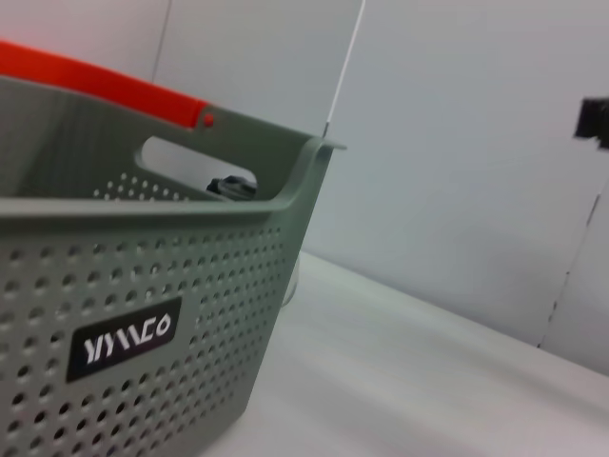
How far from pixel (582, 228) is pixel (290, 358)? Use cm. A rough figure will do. Just about 50 cm.
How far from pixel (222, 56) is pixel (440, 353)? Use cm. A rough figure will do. Just about 40 cm.
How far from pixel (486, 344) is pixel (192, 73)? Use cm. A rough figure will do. Just about 48 cm.
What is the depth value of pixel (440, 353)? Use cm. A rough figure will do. I'd say 63 cm.
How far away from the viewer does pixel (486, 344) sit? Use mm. It's roughly 725 mm from the lens.
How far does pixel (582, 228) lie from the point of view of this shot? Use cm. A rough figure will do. I'd estimate 79 cm.
